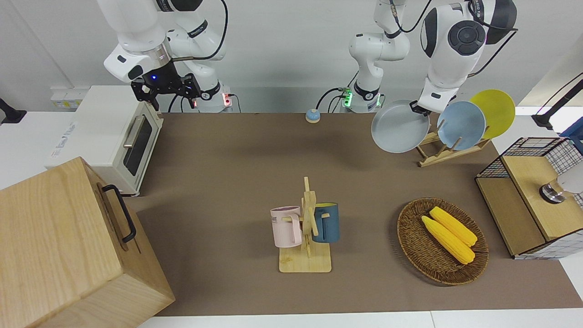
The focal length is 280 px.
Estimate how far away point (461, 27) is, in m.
0.559
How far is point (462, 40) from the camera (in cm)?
55.7
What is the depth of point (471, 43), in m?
0.553
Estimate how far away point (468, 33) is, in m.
0.556
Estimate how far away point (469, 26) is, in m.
0.557
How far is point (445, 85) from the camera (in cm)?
66.2
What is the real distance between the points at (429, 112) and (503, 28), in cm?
30.5
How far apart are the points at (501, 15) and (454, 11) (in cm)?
9.3
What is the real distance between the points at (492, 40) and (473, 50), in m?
0.123
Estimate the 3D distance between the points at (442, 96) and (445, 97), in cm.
0.6
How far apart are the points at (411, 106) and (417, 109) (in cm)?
1.9
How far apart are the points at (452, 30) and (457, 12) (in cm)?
7.0
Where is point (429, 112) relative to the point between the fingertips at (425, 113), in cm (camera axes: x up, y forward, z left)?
-0.3, -2.3, 0.0
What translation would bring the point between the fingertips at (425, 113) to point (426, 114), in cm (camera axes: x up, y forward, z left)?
-0.8, -2.1, 0.8
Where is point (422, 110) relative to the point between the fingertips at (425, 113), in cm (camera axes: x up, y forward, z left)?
-0.1, -5.2, 3.5
